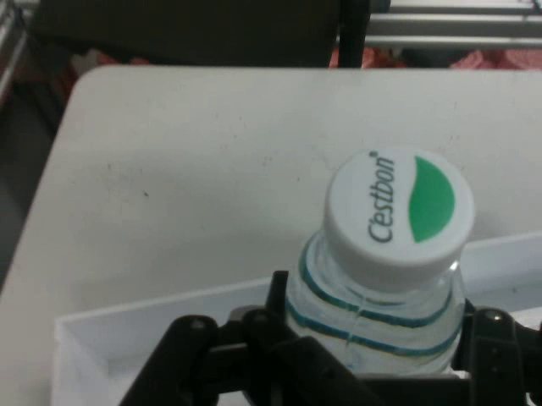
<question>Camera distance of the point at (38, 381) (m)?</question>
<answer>0.350</answer>
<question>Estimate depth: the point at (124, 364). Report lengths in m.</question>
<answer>0.341</answer>
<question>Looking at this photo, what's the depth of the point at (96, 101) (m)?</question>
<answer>0.487</answer>
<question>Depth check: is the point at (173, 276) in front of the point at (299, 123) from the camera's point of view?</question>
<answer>Yes.</answer>
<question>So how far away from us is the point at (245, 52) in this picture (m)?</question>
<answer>0.505</answer>
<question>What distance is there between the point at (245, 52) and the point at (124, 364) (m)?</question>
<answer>0.312</answer>
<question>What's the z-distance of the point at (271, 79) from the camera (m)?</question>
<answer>0.487</answer>
